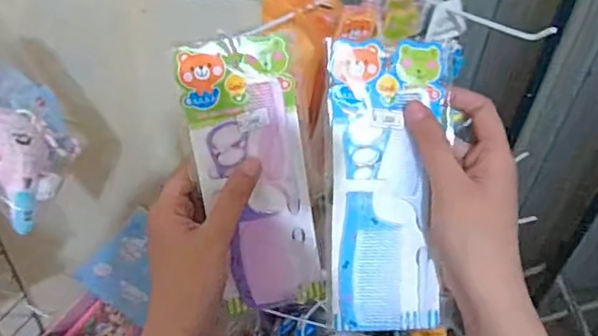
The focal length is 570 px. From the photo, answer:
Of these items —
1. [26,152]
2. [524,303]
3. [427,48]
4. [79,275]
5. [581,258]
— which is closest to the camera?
[524,303]

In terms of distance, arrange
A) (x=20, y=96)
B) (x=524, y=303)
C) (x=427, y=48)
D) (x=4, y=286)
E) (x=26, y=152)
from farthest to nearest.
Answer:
1. (x=4, y=286)
2. (x=20, y=96)
3. (x=26, y=152)
4. (x=427, y=48)
5. (x=524, y=303)

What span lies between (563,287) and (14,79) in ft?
3.316

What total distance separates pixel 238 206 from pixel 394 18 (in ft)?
0.646

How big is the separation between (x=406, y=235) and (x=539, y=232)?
0.789 metres

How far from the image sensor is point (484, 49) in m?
0.901

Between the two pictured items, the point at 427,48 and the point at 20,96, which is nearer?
the point at 427,48

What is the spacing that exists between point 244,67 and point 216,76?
0.065 ft

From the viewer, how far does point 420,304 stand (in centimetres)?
38.4

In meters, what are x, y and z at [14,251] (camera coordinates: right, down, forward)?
(-0.410, 0.120, 0.820)

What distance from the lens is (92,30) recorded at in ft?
2.539

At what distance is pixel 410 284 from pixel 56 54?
1.899ft

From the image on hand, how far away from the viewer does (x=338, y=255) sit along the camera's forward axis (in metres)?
0.376

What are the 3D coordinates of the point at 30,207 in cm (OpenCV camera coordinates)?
(-22.2, 3.2, 47.1)

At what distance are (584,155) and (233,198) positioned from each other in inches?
29.98

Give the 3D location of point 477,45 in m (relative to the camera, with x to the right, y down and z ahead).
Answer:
(0.285, -0.195, 0.910)

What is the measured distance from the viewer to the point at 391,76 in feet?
1.218

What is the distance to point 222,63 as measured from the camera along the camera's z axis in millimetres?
373

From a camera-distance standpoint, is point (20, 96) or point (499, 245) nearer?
point (499, 245)

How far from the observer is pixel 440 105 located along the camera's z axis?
0.379 metres

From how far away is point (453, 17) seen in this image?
0.480 meters

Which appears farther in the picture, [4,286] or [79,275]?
[79,275]

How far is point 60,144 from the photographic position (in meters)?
0.520
